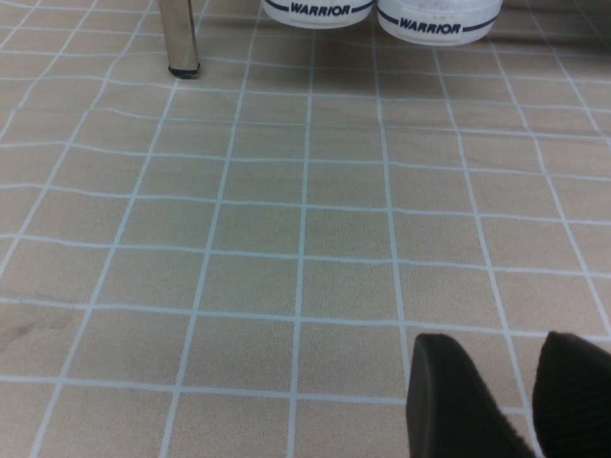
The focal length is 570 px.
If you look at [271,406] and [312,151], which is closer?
[271,406]

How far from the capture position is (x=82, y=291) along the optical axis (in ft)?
1.011

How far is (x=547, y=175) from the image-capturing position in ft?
1.375

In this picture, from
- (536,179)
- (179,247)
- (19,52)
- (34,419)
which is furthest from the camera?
(19,52)

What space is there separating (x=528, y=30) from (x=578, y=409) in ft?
1.955

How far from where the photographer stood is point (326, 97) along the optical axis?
1.603 feet

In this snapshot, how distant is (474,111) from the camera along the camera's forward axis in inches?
19.05

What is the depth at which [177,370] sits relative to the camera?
274mm

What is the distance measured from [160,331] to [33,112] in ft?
0.824

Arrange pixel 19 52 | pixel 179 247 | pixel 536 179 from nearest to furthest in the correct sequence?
pixel 179 247
pixel 536 179
pixel 19 52

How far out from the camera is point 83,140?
41.8cm

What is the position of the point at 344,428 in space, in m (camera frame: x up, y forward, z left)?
(-0.090, 0.258, -0.017)

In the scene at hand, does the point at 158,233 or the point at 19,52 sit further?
the point at 19,52

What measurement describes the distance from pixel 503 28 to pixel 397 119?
0.237 metres

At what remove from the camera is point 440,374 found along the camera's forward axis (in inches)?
3.78

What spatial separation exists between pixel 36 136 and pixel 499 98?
0.376 m

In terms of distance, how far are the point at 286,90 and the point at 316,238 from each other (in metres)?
0.190

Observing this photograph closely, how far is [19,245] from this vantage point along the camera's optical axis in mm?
331

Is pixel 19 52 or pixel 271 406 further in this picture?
pixel 19 52

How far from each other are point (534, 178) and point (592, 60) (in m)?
0.229

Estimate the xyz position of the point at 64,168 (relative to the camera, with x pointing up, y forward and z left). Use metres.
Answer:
(0.042, 0.391, 0.166)

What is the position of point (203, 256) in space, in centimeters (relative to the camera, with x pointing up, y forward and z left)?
(-1.6, 33.5, 6.0)

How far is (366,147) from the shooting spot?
1.420 feet
